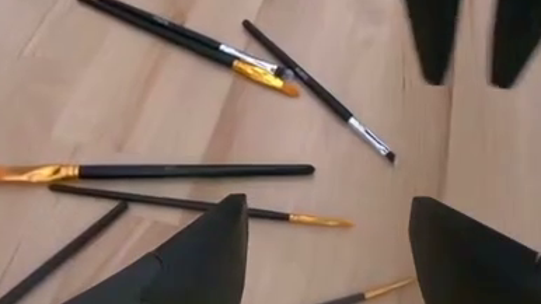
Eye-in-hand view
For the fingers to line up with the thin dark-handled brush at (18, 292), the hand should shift 5.7 inches to the left.
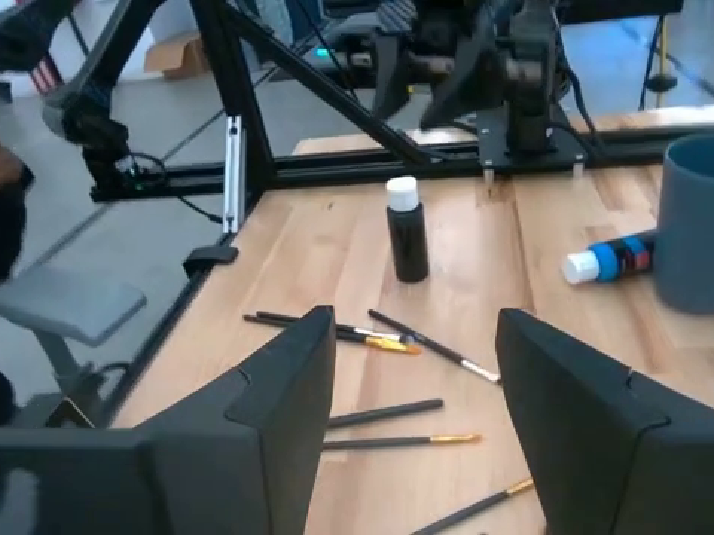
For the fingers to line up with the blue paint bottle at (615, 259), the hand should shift 7.5 inches to the right.
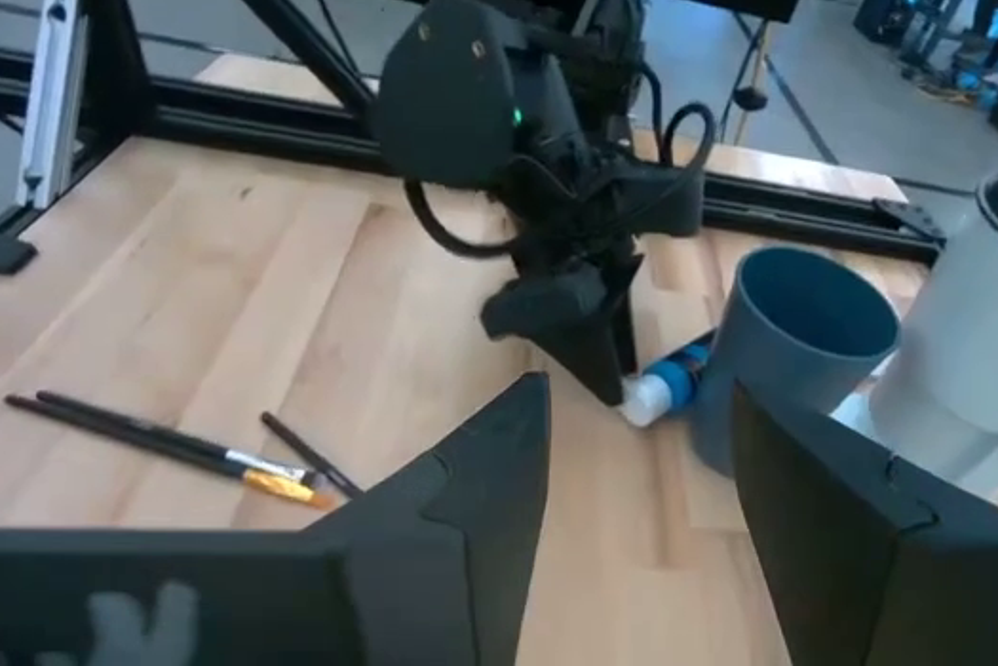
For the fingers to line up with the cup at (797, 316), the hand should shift 4.2 inches to the right.
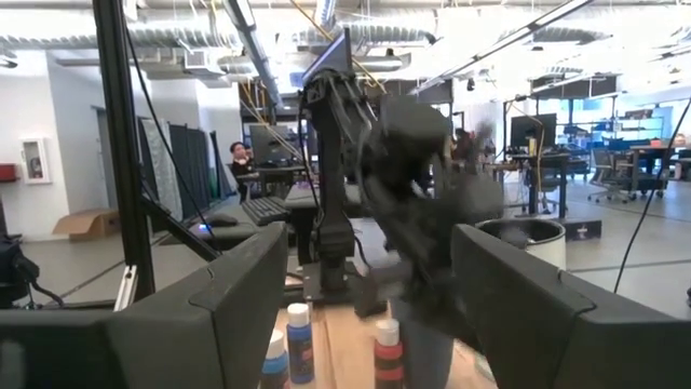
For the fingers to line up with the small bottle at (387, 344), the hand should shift 1.6 inches to the right.
